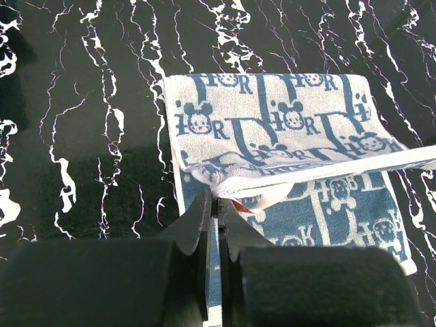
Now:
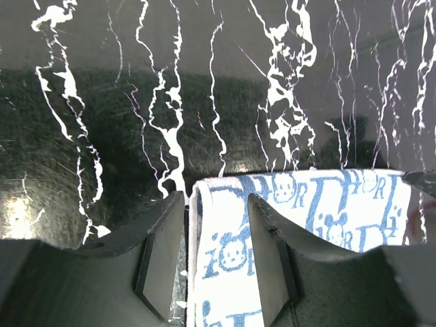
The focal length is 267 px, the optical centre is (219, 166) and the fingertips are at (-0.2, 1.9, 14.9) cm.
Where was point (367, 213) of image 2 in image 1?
[324, 102]
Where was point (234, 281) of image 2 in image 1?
[204, 141]
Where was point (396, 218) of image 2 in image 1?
[362, 104]
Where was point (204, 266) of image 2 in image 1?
[176, 126]
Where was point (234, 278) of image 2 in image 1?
[204, 139]
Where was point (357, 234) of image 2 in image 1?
[317, 119]
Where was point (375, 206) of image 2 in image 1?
[331, 96]
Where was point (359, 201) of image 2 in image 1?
[310, 92]
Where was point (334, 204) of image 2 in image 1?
[283, 93]
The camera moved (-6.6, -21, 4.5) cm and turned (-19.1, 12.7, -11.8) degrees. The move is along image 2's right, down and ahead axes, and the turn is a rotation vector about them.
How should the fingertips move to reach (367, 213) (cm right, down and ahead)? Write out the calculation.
In image 1: (324, 102)
Lens distortion: small
Corrected for the turn = (324, 102) rotated by (19.1, -12.7, 11.8) degrees = (290, 24)
Shift in y = 24 - 213 = -189 px
Pixels from centre = 24 - 166 = -142 px
Depth = (focal length * move down - pixels from centre * move ahead) / shift = (267 * (-21) - (-142) * 4.5) / (-189) = (-5607 - (-639)) / (-189) = -4968 / (-189) = 26.3 cm
Right of the camera: about 14.8 cm
Down from the camera: about 4.7 cm
Offset = (right, down, depth) - fingertips = (14.8, 4.7, 26.3) - (-0.2, 1.9, 14.9) = (15.0, 2.8, 11.4) cm
Is that point where the fingertips would close? no
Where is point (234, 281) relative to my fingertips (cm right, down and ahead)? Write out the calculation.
In image 1: (204, 141)
Lens distortion: small
Corrected for the turn = (204, 141) rotated by (19.1, -12.7, 11.8) degrees = (155, 32)
Shift in y = 32 - 281 = -249 px
Pixels from centre = 32 - 166 = -134 px
Depth = (focal length * move down - pixels from centre * move ahead) / shift = (267 * (-21) - (-134) * 4.5) / (-249) = (-5607 - (-603)) / (-249) = -5004 / (-249) = 20.1 cm
Right of the camera = (x - centre x) * depth / focal length = (234 - 219) * 20.1 / 267 = 1.1 cm
Down from the camera = (y - centre y) * depth / focal length = (281 - 166) * 20.1 / 267 = 8.7 cm
Offset = (right, down, depth) - fingertips = (1.1, 8.7, 20.1) - (-0.2, 1.9, 14.9) = (1.3, 6.8, 5.2) cm
Is that point where the fingertips would close? no
